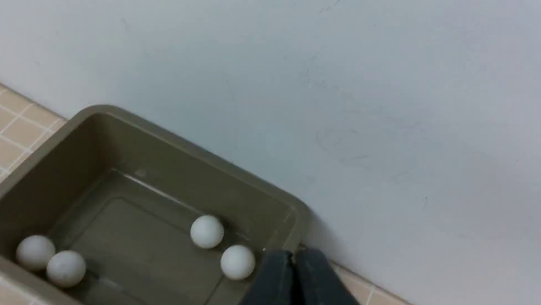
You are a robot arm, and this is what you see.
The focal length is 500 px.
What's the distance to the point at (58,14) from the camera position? 54cm
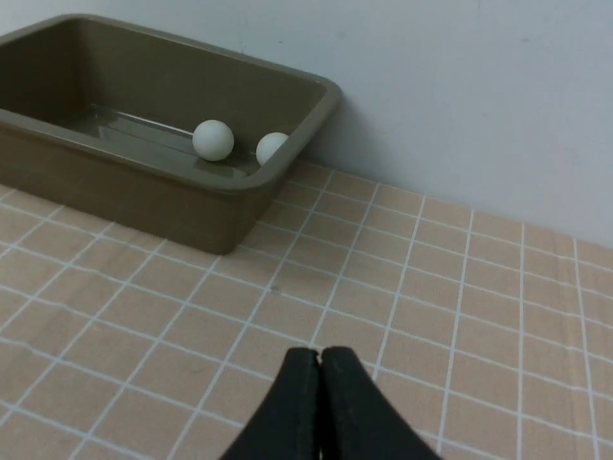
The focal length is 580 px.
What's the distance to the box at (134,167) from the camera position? 40cm
